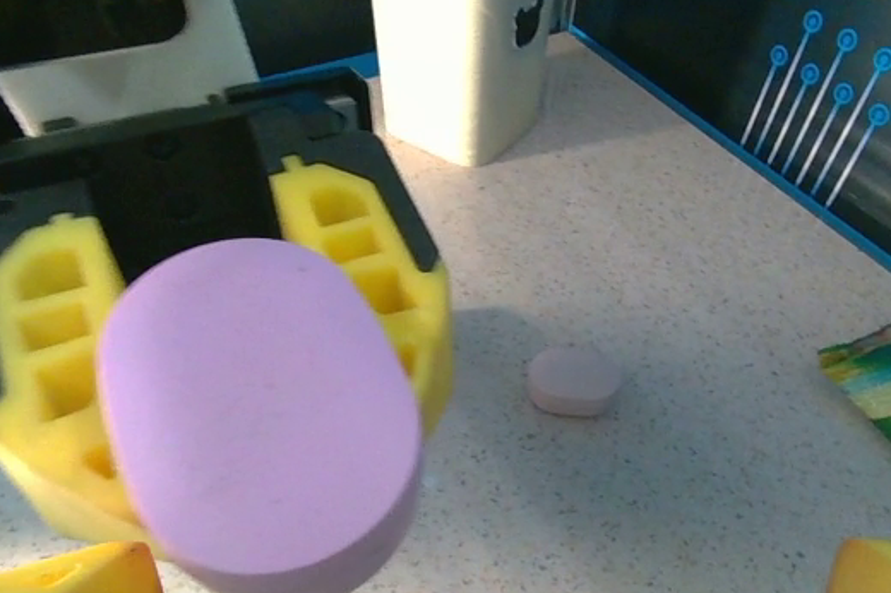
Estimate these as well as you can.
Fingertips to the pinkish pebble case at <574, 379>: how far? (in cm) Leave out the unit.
34.3
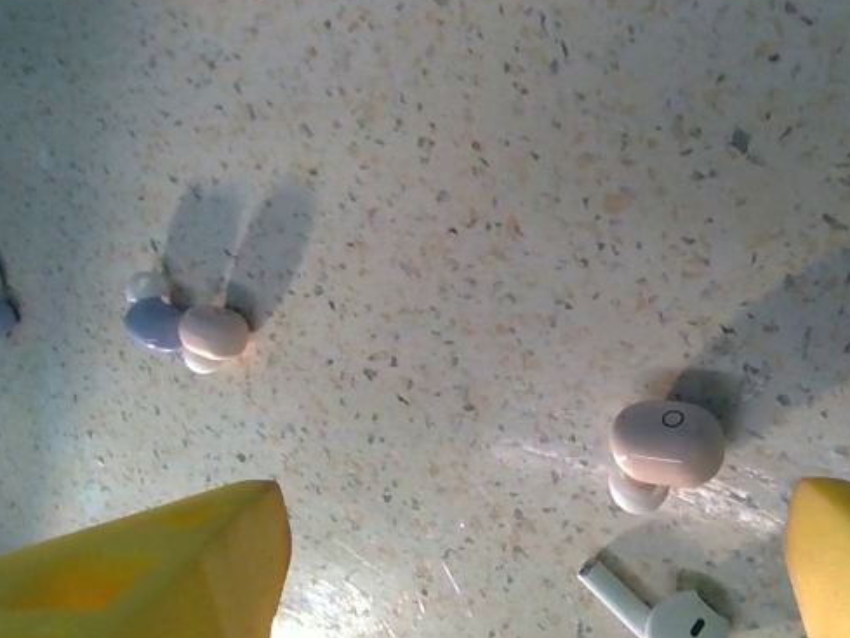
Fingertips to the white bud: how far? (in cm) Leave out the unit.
6.1
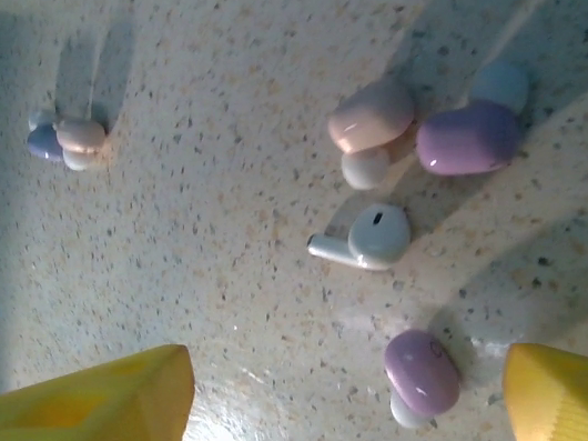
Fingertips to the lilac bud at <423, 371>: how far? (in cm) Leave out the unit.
2.5
